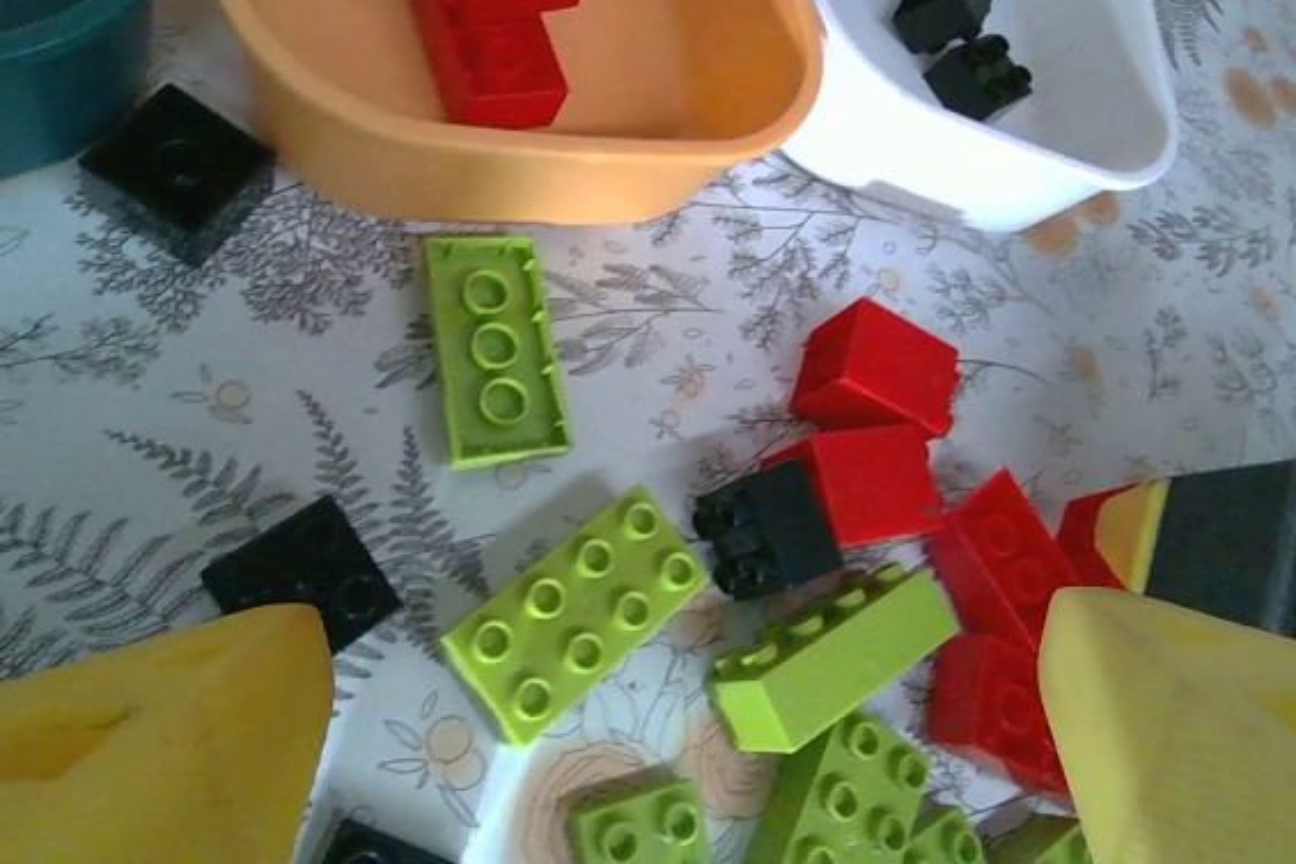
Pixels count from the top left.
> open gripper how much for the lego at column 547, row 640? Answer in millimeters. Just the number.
30
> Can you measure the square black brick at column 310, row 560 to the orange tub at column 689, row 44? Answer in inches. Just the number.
8.3
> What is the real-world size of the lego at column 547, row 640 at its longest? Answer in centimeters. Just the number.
6.3
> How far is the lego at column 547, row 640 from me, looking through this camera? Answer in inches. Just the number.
8.4
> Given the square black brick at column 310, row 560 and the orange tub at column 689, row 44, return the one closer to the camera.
square black brick
